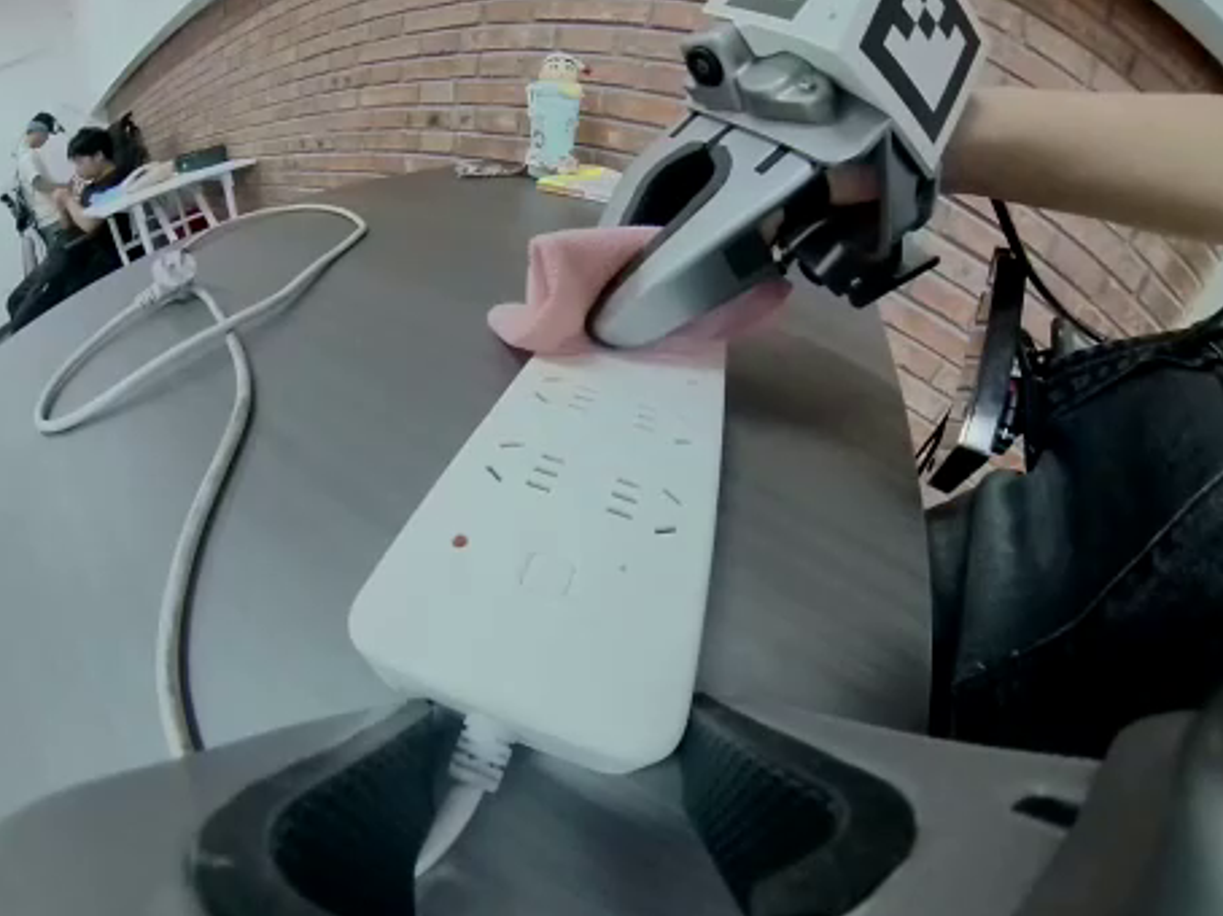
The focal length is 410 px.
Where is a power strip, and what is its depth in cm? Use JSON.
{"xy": [537, 596], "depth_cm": 10.0}
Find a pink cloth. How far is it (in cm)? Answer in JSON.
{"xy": [572, 268], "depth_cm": 13.8}
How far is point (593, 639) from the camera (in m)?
0.095
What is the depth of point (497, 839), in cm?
8.6
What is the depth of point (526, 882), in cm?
8.0
